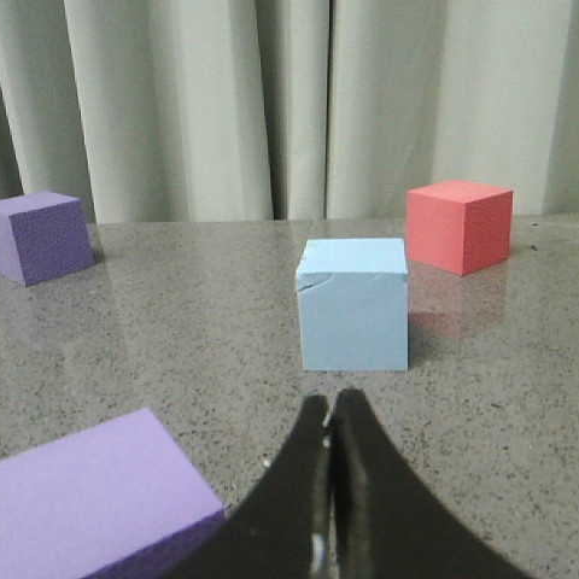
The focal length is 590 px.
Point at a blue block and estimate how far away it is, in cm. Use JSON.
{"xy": [351, 280], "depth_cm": 32.0}
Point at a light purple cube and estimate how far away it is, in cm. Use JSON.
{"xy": [37, 238], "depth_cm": 48.0}
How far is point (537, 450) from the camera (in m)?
0.265
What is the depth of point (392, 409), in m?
0.299
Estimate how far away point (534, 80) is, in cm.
58.2
